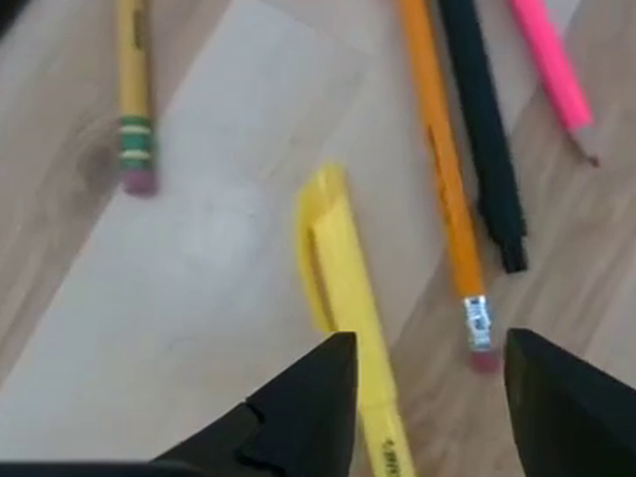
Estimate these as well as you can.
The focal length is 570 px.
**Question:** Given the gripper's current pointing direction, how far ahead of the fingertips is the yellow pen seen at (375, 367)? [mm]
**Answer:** Around 31 millimetres forward.

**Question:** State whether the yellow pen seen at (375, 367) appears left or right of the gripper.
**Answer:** Left!

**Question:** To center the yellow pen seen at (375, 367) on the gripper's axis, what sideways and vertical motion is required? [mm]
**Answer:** It's 12 millimetres left and 20 millimetres down in the gripper's frame.

